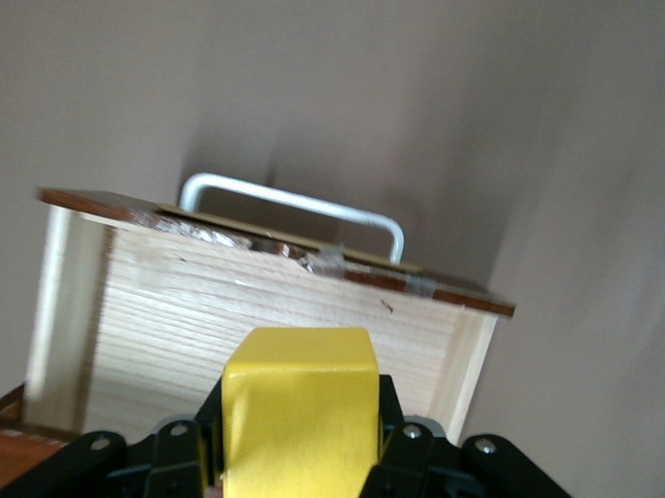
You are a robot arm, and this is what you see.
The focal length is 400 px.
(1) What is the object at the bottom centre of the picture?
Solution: A yellow block
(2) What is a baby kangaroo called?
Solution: A joey
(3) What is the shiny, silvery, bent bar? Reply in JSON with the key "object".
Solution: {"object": "handle"}
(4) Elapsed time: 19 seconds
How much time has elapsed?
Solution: The elapsed time is 19 seconds.
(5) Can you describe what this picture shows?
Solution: A robot gripper's black fingers are around a yellow block, in front of an open wooden drawer with a metal handle and a plain greyish wall.
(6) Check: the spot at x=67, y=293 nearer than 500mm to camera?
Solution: yes
